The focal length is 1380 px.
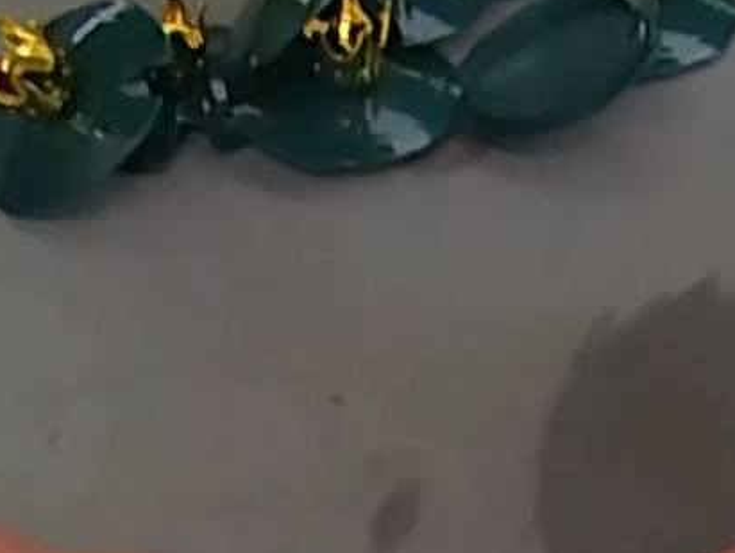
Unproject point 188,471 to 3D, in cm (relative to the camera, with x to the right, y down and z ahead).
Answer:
(-4.4, 4.9, 36.6)

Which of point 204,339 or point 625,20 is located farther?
point 625,20

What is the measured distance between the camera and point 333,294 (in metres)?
0.411

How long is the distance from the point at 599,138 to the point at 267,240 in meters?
0.110

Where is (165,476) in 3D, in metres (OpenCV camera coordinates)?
(-0.050, 0.050, 0.364)

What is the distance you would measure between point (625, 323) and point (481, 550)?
0.273 ft

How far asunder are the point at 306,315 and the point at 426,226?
0.164ft

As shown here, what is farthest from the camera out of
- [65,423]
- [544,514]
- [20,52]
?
[20,52]

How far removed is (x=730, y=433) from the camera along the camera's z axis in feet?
1.167

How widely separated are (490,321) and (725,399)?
71 mm

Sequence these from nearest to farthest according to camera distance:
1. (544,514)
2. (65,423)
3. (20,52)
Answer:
1. (544,514)
2. (65,423)
3. (20,52)

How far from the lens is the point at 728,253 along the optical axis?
0.401m

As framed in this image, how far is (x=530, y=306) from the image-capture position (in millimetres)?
396

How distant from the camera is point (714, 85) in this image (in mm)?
457

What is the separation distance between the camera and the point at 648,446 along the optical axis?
1.159 feet

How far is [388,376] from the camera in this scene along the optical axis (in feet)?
1.264

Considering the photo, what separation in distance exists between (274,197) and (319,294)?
0.154 ft

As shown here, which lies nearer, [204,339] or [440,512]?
[440,512]

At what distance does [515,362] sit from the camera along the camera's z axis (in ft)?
1.251

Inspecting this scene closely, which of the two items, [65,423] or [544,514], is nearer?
[544,514]

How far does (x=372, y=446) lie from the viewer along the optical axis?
14.50 inches

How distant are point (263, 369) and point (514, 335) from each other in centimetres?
7.0

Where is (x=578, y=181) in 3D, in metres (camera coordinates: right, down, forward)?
(0.066, -0.029, 0.425)
